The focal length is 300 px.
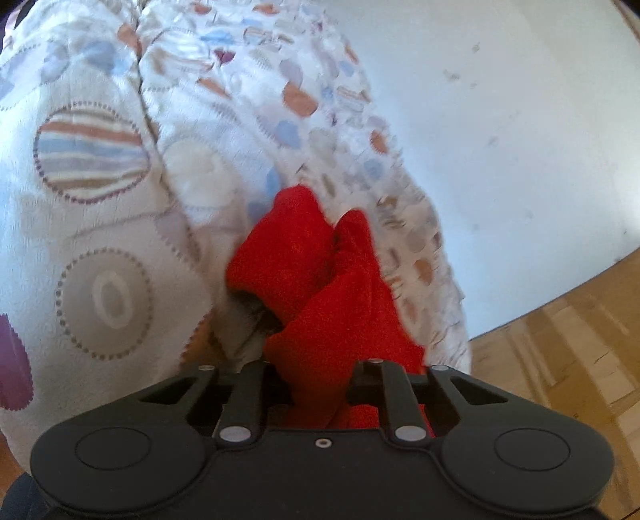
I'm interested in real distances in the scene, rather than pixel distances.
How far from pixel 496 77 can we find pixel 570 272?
1201 mm

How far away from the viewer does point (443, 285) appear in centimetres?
74.5

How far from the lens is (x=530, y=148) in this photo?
4.017 ft

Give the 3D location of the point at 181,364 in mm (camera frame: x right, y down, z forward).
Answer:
(-69, 43, 129)

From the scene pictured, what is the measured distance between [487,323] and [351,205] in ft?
4.97

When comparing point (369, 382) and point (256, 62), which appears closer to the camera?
point (369, 382)

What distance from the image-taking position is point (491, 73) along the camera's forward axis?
45.05 inches

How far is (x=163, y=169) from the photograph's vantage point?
176 millimetres

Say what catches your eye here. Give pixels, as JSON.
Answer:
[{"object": "red garment", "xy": [320, 288]}]

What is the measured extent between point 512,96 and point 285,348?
177.1cm

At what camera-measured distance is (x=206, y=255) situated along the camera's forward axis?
175mm

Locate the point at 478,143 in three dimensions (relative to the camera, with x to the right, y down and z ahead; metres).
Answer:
(0.811, -0.697, 1.305)

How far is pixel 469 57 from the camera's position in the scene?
1146 mm

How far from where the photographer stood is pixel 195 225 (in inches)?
7.11

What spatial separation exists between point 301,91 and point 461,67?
137.4 centimetres

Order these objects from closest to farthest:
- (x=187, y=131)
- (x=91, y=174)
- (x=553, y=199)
(x=91, y=174) < (x=187, y=131) < (x=553, y=199)

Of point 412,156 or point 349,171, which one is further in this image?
point 412,156

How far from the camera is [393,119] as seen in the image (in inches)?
54.49
